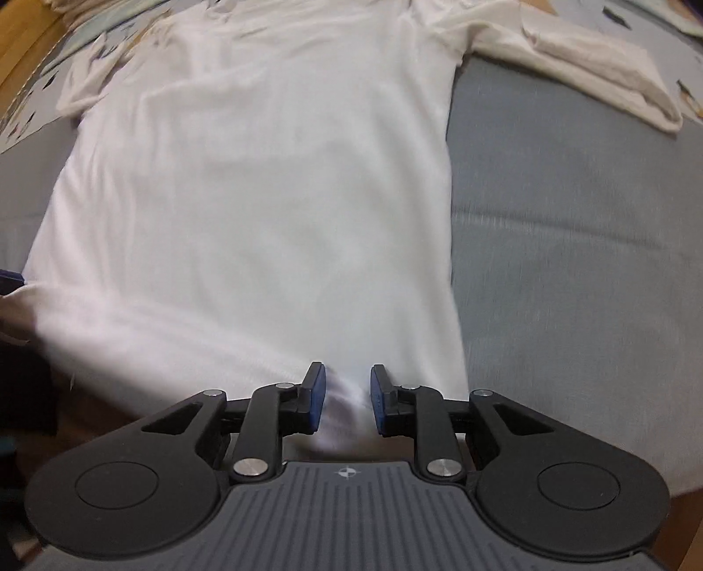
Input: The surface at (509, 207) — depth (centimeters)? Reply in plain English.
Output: Looking through the camera, the surface at (509, 207) is about 18.7 centimeters away.
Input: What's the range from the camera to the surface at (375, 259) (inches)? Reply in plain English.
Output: The depth of the surface at (375, 259) is 7.5 inches.
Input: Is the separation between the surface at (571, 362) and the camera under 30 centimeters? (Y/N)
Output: Y.
